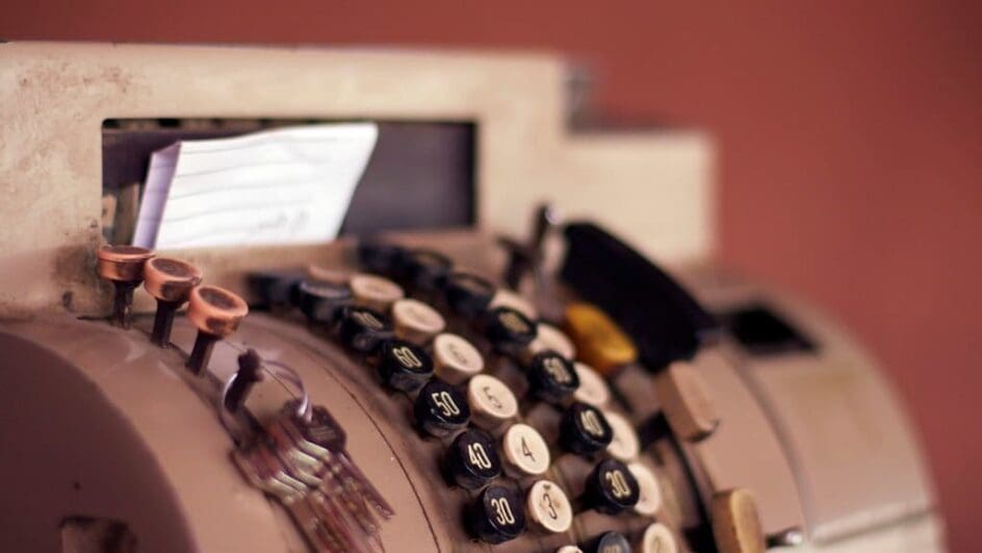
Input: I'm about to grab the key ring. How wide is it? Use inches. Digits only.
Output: 1.0
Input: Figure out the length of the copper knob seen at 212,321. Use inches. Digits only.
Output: 1.0
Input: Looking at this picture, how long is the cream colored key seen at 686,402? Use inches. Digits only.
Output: 1.0
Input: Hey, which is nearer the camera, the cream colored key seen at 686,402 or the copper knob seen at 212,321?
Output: copper knob
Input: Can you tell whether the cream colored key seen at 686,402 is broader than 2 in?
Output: no
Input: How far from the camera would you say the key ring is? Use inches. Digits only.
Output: 20.2
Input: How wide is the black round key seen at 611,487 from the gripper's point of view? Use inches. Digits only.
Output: 0.7
